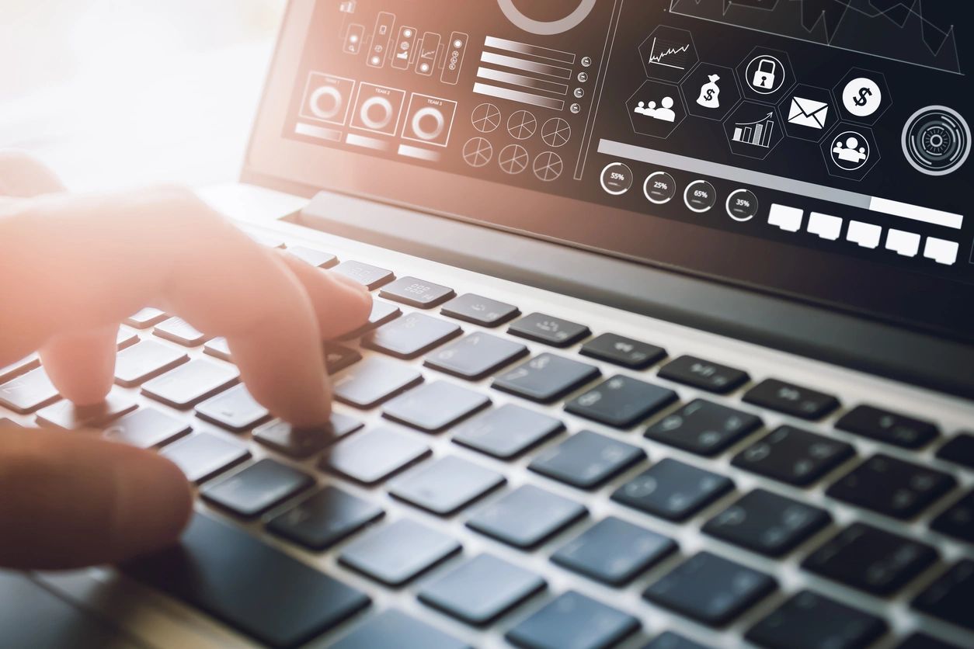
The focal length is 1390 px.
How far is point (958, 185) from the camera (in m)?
0.235
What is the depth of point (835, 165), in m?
0.243
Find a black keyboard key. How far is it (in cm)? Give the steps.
Pixel: (870, 560)
Edges: (801, 561), (935, 560)
Size in pixels = √((935 - 801)² + (561 - 560)²) = 134 px
Actual size ≈ 1.8 cm
Distance = focal length × actual size / size in pixels = 1390 × 1.8 / 134 = 18.7 cm
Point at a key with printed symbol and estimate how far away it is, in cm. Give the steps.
Pixel: (704, 375)
Edges: (660, 369), (746, 381)
Size in pixels = √((746 - 660)² + (381 - 369)²) = 87 px
Actual size ≈ 1.4 cm
Distance = focal length × actual size / size in pixels = 1390 × 1.4 / 87 = 22.4 cm
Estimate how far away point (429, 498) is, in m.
0.200
